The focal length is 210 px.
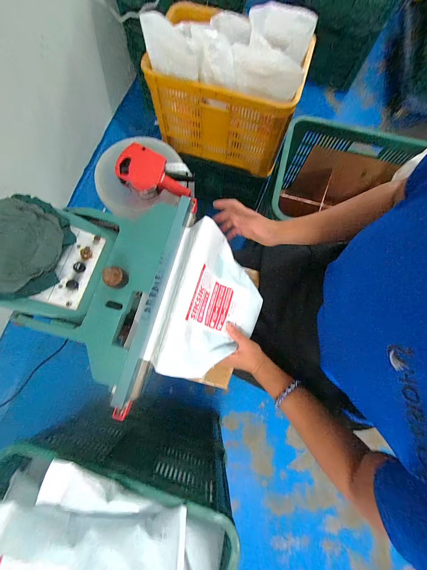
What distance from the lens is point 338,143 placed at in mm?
682

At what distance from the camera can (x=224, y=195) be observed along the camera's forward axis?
1052 millimetres

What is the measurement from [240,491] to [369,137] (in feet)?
4.539

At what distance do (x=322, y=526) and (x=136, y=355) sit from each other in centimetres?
121.3

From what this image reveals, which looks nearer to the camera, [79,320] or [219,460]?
[79,320]

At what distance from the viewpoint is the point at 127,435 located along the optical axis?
58.1 centimetres

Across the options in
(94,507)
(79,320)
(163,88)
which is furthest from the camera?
(163,88)

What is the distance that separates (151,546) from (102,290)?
17.61 inches

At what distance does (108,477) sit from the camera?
416 millimetres

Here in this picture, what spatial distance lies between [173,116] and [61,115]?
33.49 inches

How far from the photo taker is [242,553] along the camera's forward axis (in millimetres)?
841

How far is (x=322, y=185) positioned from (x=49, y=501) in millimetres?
1171

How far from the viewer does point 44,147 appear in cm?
128.5

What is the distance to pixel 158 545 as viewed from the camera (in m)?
0.371

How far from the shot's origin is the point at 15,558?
0.353 meters

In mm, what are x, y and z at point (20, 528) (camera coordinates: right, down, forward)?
(-336, 423, 371)

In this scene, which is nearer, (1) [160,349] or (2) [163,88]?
(1) [160,349]

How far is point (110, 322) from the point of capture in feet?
1.094

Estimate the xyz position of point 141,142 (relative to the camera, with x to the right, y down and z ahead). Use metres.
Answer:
(-0.212, -0.421, 0.633)

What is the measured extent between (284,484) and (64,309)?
3.744 ft

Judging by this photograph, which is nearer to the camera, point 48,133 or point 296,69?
point 296,69

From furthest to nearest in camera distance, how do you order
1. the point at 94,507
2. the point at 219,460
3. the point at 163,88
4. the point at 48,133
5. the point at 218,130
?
the point at 48,133 > the point at 218,130 > the point at 163,88 > the point at 219,460 > the point at 94,507

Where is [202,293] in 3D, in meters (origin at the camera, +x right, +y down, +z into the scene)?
(-0.018, 0.014, 0.358)
